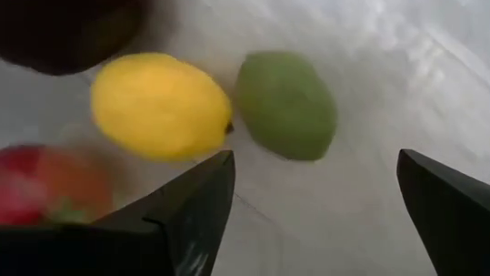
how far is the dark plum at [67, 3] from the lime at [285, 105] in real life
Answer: 10.8 centimetres.
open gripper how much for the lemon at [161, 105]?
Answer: 6.0 centimetres.
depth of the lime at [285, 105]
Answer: 17.1 centimetres.
